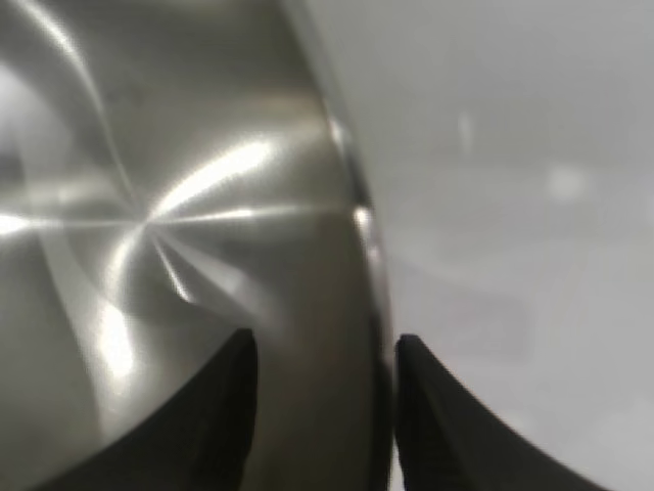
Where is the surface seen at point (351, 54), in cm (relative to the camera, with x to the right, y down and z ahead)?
(0.7, -6.3, 18.6)

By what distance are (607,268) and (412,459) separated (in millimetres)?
104

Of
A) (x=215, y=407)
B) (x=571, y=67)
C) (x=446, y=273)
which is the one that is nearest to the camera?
(x=215, y=407)

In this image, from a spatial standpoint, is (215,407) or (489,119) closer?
(215,407)

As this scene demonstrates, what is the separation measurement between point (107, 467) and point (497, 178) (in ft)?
0.48

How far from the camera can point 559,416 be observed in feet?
0.61

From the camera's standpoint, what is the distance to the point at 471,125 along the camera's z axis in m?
0.18

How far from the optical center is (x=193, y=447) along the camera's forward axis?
74mm

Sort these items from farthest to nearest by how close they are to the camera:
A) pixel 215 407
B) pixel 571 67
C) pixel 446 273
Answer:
pixel 446 273
pixel 571 67
pixel 215 407

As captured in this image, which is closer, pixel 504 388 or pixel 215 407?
pixel 215 407

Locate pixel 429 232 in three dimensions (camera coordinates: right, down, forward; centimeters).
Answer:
(3.6, -0.1, 18.8)

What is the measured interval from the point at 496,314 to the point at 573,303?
0.03m

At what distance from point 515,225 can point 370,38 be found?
8.1 centimetres

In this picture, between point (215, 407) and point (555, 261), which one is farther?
point (555, 261)

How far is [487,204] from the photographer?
0.18m

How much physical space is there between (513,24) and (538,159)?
4.3 cm

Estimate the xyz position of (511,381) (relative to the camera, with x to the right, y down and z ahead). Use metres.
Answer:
(0.065, 0.052, 0.188)

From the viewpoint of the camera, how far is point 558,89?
0.541 feet

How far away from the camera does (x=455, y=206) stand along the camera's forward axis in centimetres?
18.3

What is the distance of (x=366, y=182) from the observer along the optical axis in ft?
0.63

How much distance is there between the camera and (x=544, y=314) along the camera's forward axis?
18.0 centimetres

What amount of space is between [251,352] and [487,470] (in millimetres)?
54

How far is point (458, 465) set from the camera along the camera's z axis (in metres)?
0.07
